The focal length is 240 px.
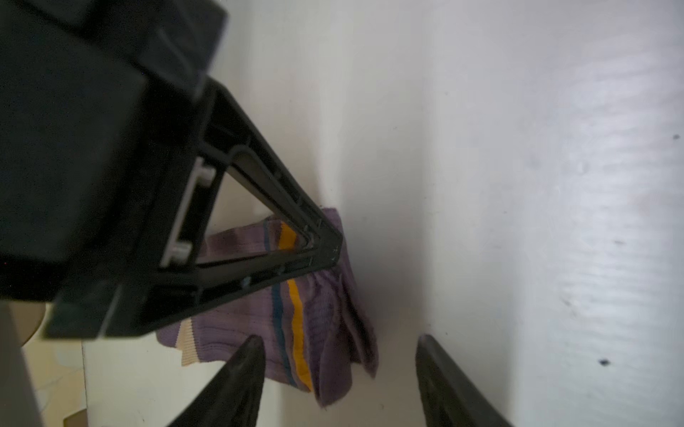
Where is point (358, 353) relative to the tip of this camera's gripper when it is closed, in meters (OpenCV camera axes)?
(0.010, 0.018, 0.031)

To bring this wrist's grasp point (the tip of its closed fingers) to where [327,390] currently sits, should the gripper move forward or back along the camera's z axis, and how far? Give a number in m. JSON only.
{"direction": "forward", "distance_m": 0.025}

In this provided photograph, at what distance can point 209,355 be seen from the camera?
0.190 m

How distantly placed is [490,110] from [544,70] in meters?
0.019

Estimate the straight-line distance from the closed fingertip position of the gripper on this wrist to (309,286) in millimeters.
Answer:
42

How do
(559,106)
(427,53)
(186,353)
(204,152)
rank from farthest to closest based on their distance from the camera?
1. (186,353)
2. (427,53)
3. (559,106)
4. (204,152)

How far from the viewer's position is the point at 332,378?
0.121 m

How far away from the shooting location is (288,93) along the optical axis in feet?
0.473

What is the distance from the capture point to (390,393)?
12.2 centimetres

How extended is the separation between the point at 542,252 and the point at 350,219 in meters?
0.081

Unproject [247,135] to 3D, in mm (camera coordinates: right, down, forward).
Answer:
(-28, -22, 72)

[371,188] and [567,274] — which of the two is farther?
[371,188]

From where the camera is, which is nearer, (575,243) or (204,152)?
(204,152)

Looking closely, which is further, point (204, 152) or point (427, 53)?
point (427, 53)

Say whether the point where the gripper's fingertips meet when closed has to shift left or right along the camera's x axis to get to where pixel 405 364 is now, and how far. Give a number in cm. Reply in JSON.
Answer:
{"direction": "right", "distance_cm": 3.2}

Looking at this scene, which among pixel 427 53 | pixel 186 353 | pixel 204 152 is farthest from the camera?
pixel 186 353

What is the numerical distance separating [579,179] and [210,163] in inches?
4.67

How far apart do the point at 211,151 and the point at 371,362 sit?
11.8cm

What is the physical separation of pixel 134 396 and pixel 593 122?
0.503 metres

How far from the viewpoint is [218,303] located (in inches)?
2.91

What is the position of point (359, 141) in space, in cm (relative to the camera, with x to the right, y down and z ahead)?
(0.9, -3.4, 12.2)

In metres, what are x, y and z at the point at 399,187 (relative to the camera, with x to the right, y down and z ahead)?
(0.028, -0.011, 0.113)

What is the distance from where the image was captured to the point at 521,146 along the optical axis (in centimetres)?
8.9

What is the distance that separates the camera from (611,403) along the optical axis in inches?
3.17

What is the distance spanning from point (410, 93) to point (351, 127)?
0.032 metres

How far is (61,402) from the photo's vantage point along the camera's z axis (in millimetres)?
448

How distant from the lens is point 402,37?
108 millimetres
